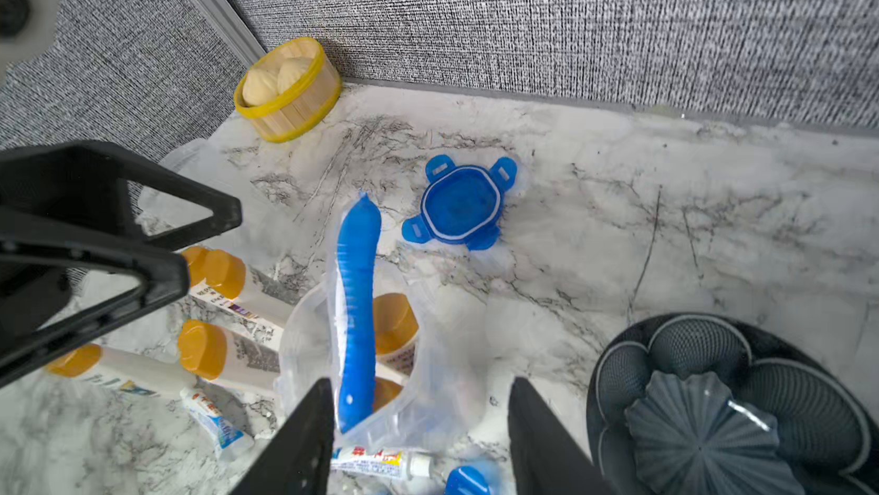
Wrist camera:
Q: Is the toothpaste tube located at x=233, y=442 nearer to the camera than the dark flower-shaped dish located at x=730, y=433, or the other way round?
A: The dark flower-shaped dish
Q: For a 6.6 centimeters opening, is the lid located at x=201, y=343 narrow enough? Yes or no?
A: Yes
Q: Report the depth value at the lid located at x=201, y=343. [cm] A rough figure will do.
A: 23 centimeters
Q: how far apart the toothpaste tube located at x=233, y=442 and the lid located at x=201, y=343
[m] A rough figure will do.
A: 0.13 meters
